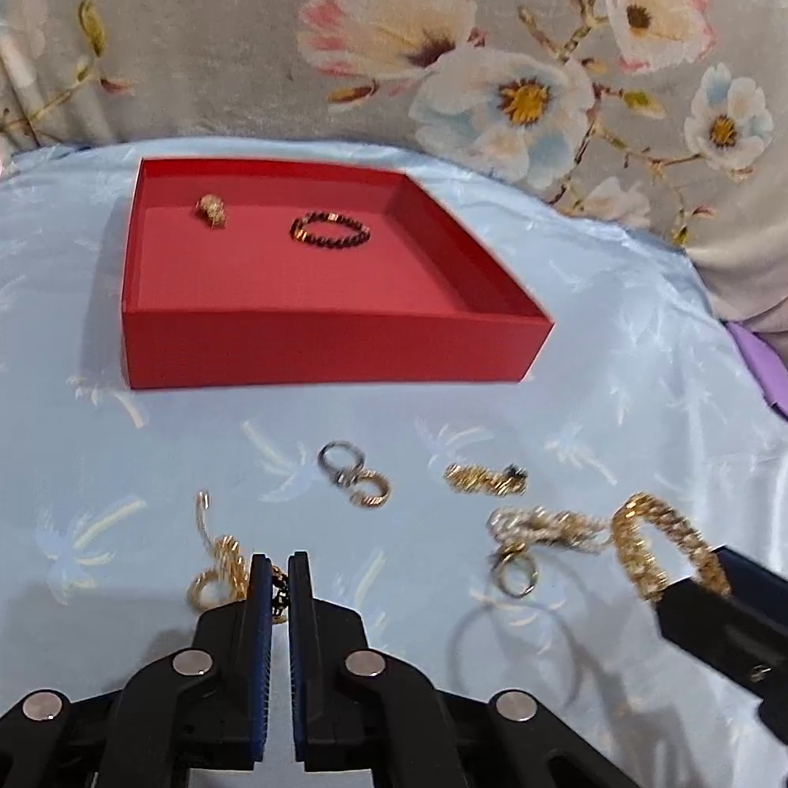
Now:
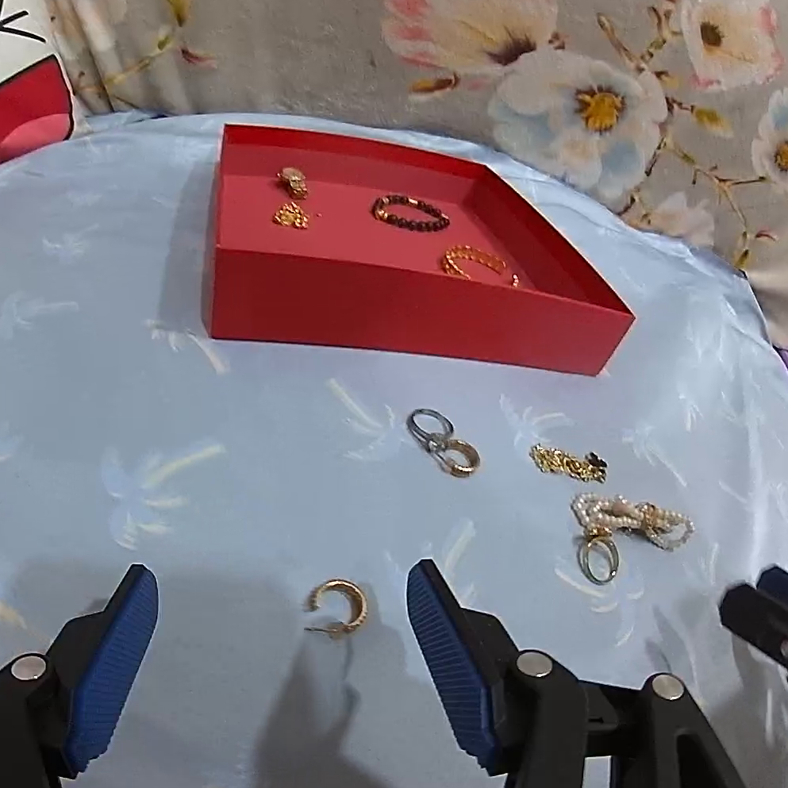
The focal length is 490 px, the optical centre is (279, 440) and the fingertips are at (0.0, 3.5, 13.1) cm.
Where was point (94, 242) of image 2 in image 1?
[21, 295]
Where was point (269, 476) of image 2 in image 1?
[187, 526]
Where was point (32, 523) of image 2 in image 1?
out of view
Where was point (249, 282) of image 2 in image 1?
[160, 338]
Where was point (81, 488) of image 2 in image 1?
[20, 552]
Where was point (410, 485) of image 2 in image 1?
[321, 521]
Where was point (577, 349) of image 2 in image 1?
[496, 360]
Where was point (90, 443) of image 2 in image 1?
[25, 505]
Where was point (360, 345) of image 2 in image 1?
[275, 382]
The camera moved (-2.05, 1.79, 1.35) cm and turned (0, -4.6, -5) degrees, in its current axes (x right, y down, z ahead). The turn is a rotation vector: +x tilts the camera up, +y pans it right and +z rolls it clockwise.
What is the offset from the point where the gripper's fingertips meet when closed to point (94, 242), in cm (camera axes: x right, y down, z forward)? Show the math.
Match in image 1: (21, 295)
Lens distortion: large, but it has little effect on this depth
Without the rotation = (21, 295) rotated by (0, 4.6, 5) degrees = (82, 281)
Parallax in y = 281 - 242 = 39 px
Pixels from centre = 281 - 440 = -159 px
Depth = (focal length * move down - pixels from centre * move ahead) / parallax = (490 * 1.79 - (-159) * 1.35) / 39 = (877.1 - (-214.65)) / 39 = 1091.75 / 39 = 28.0 cm
Right of the camera ~ -11.8 cm
Down from the camera ~ -12.7 cm
From the fingertips = (right, down, depth) - fingertips = (-11.8, -12.7, 28.0) - (0.0, 3.5, 13.1) = (-11.8, -16.2, 14.9) cm
Between the fingers? no
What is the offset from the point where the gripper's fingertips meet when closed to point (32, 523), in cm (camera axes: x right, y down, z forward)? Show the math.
Match in image 1: out of view, so can't triangulate
Depth ~ 14.8 cm
Right of the camera ~ -8.3 cm
Down from the camera ~ 2.8 cm
From the fingertips = (right, down, depth) - fingertips = (-8.3, 2.8, 14.8) - (0.0, 3.5, 13.1) = (-8.3, -0.7, 1.7) cm
Between the fingers? no
